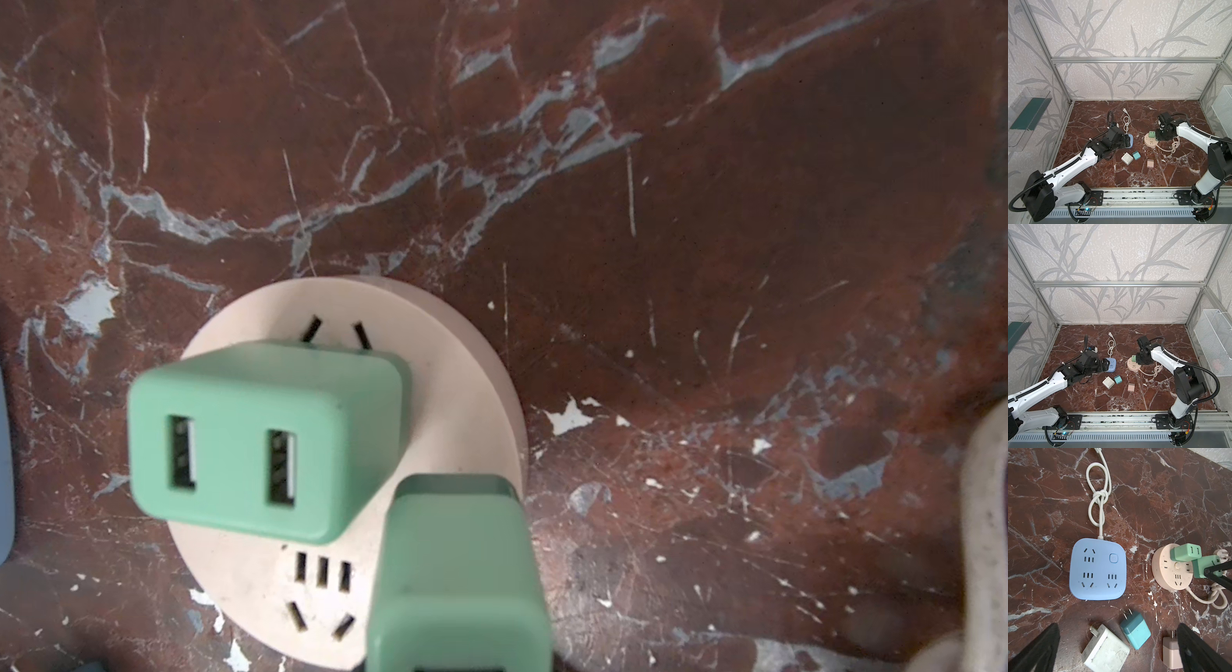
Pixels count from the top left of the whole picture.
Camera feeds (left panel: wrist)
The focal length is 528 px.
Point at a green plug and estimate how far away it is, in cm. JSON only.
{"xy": [458, 671], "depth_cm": 7.1}
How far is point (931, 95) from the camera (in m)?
0.124
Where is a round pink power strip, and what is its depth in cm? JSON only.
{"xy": [449, 402], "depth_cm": 12.8}
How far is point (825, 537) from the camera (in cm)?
14.6
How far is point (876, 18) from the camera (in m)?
0.123
